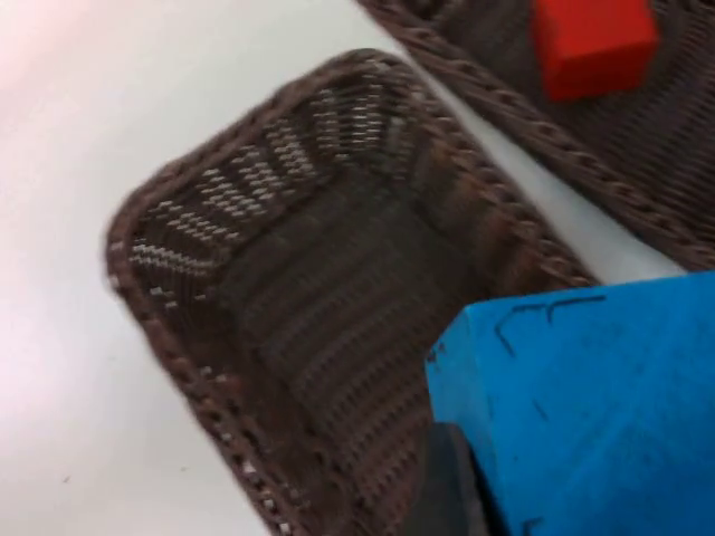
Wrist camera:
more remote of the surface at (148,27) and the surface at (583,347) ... The surface at (148,27).
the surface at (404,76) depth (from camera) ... 35 cm.
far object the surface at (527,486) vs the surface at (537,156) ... The surface at (537,156).
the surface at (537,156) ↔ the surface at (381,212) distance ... 9 cm.
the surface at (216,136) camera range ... 35 cm.
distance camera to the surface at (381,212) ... 39 cm.
